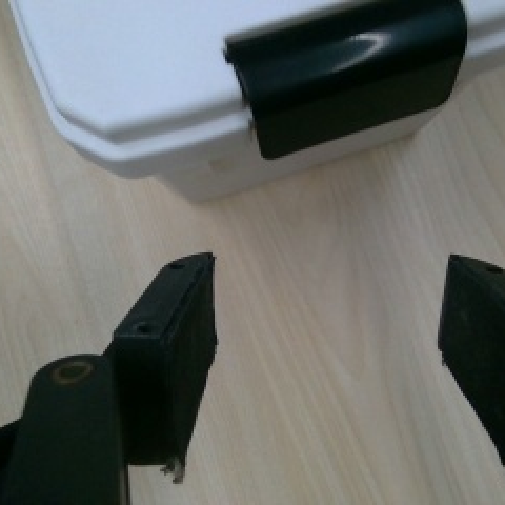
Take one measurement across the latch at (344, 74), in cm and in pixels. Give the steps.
True size ≈ 6.8 cm
Edges: (244, 101), (466, 42)
Apparent size = sqrt((466 - 244)^2 + (101 - 42)^2) = 230 px
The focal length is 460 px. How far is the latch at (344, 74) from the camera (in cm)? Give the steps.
Depth = focal length * true size / apparent size = 460 * 6.8 / 230 = 13.6 cm
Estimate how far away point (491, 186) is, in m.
0.277
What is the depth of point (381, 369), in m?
0.266
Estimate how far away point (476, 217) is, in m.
0.275
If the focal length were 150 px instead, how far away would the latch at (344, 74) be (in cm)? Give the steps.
Depth = focal length * true size / apparent size = 150 * 6.8 / 230 = 4.4 cm
